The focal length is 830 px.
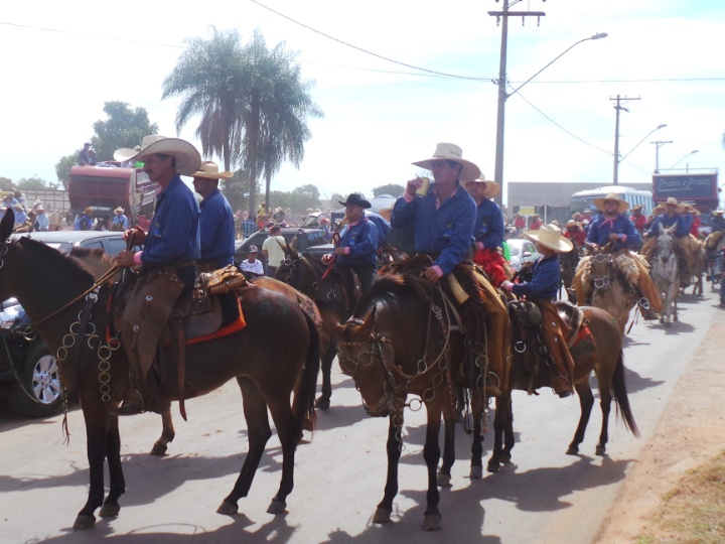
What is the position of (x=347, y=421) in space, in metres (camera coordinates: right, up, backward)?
(-0.16, -1.67, -9.29)

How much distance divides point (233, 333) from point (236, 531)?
144 cm

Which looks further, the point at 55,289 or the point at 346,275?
the point at 346,275

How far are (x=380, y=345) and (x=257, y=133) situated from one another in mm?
34907

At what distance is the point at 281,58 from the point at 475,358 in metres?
35.1

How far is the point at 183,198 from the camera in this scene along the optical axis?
20.0 feet

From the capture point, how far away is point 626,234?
41.9ft

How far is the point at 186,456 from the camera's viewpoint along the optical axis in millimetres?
7808

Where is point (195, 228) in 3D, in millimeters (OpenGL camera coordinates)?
(-1256, 330, -6238)

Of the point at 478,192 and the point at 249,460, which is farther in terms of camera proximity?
the point at 478,192

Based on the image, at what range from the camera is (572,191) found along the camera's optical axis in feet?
240

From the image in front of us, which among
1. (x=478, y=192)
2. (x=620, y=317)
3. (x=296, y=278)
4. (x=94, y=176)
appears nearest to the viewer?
(x=478, y=192)

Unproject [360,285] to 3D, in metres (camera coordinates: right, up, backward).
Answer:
(-0.02, -0.17, -10.51)

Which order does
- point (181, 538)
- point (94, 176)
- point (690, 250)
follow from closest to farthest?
point (181, 538)
point (690, 250)
point (94, 176)

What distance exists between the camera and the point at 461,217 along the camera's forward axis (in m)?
6.58

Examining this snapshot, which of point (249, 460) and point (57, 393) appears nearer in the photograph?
point (249, 460)

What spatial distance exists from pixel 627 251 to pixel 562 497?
675cm

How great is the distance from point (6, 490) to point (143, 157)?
9.61 feet

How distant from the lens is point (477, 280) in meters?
6.62

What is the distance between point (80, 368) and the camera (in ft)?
19.7

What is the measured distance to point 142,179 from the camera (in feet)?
54.2

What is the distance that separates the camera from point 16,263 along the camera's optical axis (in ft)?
20.7

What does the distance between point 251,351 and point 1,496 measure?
2331mm
